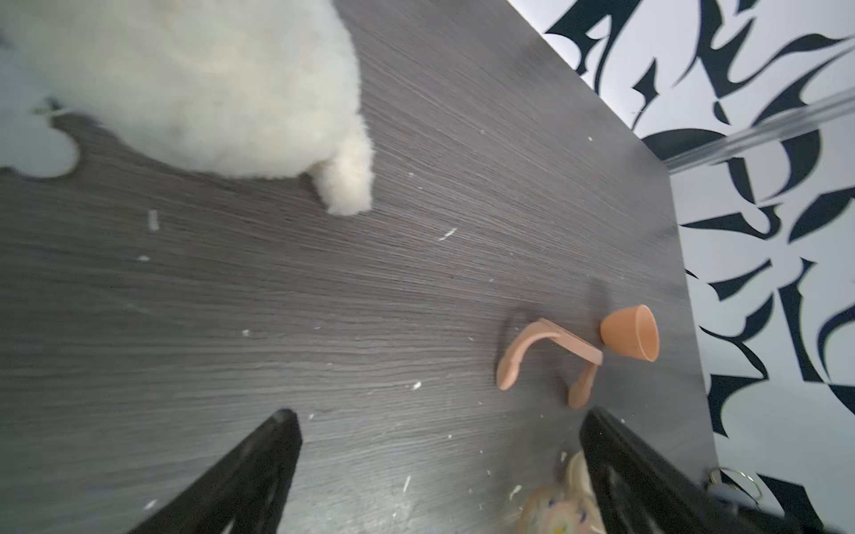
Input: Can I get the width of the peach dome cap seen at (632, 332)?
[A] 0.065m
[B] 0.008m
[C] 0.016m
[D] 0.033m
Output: [A]
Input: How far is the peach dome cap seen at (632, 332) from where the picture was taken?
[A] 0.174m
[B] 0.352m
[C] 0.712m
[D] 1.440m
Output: [B]
